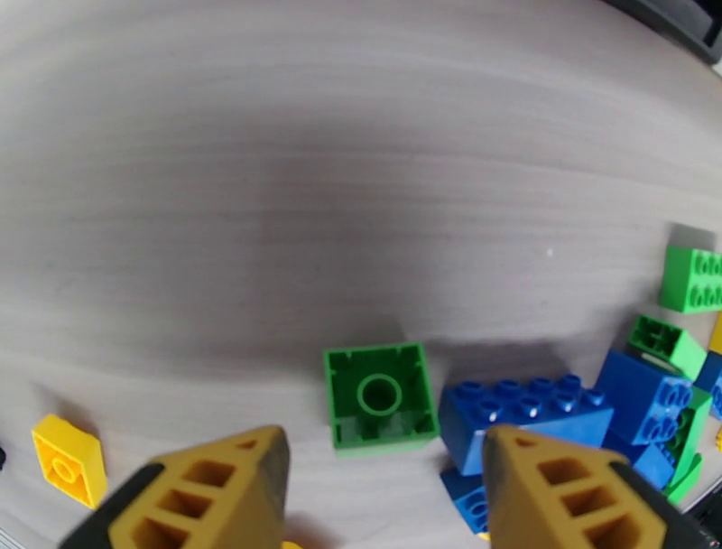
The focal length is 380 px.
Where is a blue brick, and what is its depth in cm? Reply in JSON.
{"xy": [648, 397], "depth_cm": 11.7}
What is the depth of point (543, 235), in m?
0.133
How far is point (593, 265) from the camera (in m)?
0.139
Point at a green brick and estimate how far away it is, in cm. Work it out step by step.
Location: (379, 389)
Edge pixels: (329, 404), (431, 394)
Size in the image = √((431 − 329)² + (404 − 394)²) = 102 px
True size ≈ 3.2 cm
Depth = focal length × true size / size in the image = 380 × 3.2 / 102 = 11.9 cm
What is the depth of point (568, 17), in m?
0.122
